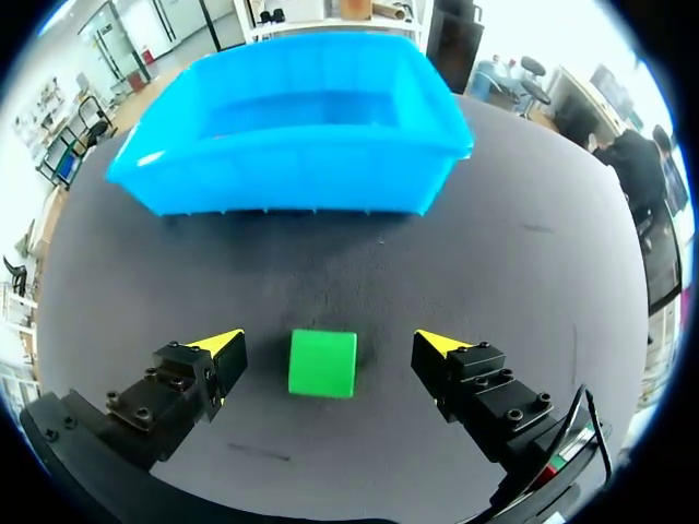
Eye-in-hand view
The estimated distance from the box located at x=295, y=163 to point x=457, y=368 is 4.4 inches.
Along the camera's viewing axis, point x=496, y=308 is 4.9 inches out.
From the camera, point x=142, y=289 is more distant than point x=457, y=368 by 2.7 inches.
The image puts the box located at x=295, y=163 at a depth of 4.1 inches.
Of point x=255, y=165 and point x=383, y=305, the one in front from the camera's view is point x=255, y=165.
The range from the camera to the green cube located at x=324, y=362 is 3.7 inches.
